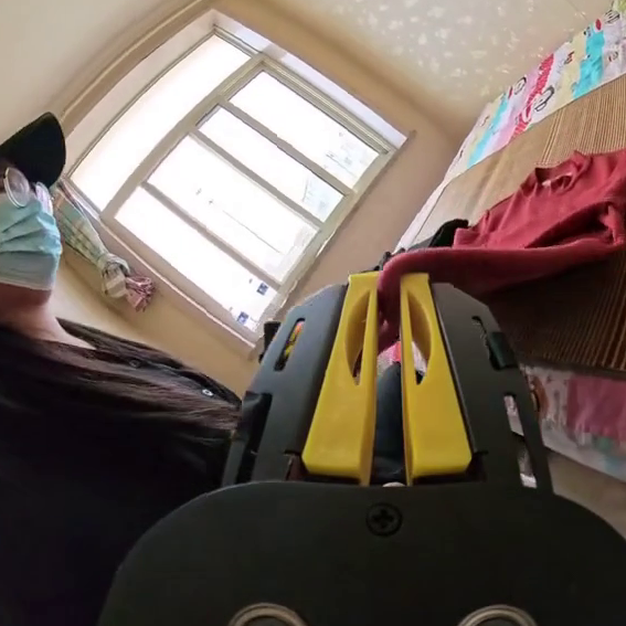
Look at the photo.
In this image, the depth of the point at 179,237 is roughly 2.2 meters.
In the real scene, the point at 333,48 and the point at 179,237 are separated by 2.0 meters, point to point.
The distance between the lens and the point at 313,181 is 2.3 meters.
The straight-line distance between the point at 285,260 and the point at 313,181 is 0.7 meters.
From the look of it, the point at 285,260 is 2.3 meters from the camera.
The straight-line distance between the point at 348,183 and the point at 150,224 is 1.6 meters.
From the look of it, the point at 333,48 is 2.0 meters from the camera.
The scene depth at the point at 348,183 is 2.3 meters.
